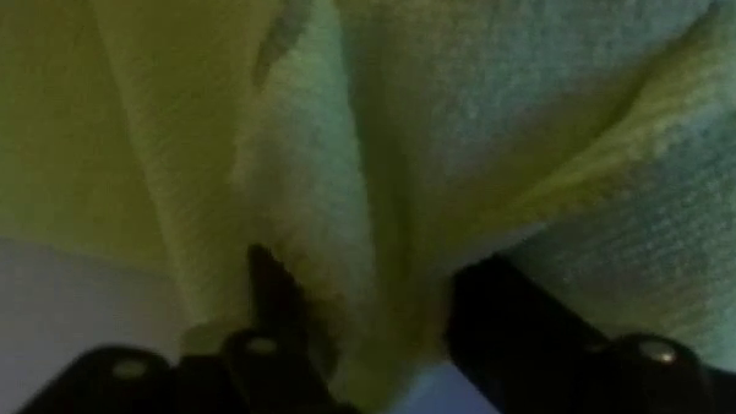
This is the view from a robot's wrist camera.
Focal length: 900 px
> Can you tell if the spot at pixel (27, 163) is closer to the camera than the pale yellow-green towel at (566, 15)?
No.
